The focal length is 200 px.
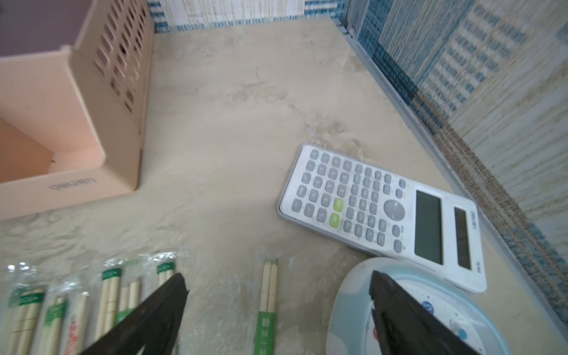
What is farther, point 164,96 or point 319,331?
point 164,96

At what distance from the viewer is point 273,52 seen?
34.0cm

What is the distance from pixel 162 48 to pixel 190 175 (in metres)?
0.255

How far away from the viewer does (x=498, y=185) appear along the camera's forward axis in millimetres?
241

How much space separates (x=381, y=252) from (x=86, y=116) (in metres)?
0.252

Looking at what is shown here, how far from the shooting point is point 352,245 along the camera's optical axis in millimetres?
169

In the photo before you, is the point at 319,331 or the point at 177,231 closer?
the point at 319,331

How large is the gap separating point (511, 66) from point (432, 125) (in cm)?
11.0

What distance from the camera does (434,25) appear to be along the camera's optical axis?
0.293m

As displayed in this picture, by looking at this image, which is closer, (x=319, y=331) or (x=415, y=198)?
(x=319, y=331)

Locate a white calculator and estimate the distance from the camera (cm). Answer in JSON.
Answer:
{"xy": [381, 209], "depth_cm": 18.4}

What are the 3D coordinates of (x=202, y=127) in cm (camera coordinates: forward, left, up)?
(24.5, 9.5, 5.6)

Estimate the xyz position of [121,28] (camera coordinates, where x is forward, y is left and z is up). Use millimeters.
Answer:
(231, 184, 159)

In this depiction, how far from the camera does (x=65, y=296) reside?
155 mm

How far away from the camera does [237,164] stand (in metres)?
0.220

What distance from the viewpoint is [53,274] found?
0.162 metres

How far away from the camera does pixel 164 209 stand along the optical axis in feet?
0.633

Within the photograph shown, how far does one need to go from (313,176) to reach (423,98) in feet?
0.885
